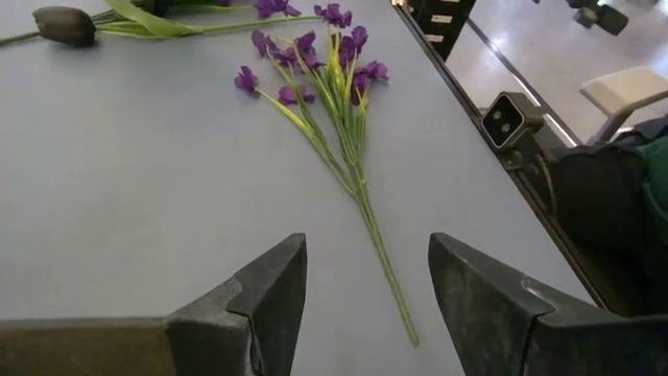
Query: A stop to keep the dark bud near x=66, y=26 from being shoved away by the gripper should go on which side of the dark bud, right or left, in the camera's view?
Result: left
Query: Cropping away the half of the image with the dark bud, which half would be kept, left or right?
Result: right
